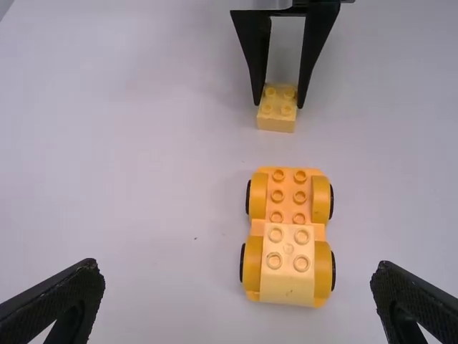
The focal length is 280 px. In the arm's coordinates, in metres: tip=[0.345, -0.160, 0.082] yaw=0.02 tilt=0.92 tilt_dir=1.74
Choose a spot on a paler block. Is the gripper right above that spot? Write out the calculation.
Paler block: pixel (288, 261)
Where the gripper would land: (261, 289)
Gap right in the picture ≈ 0.016 m
Gap up in the picture ≈ 0.015 m
Picture right, in the arm's axes = (cos(yaw), sin(yaw)) = (cos(0.02), sin(0.02)) = (1.000, 0.020)
Picture up, in the arm's axes = (-sin(yaw), cos(yaw)) = (-0.020, 1.000)
Move = gap right * picture right + gap up * picture up = 0.016 * (1.000, 0.020) + 0.015 * (-0.020, 1.000) = (0.016, 0.015) m
New position = tip + move = (0.345, -0.160) + (0.016, 0.015) = (0.361, -0.145) m
Length of the move = sqrt(0.016^2 + 0.015^2) = 0.022 m
Lined up (within 0.02 m)? 0.022 >= 0.02, so no
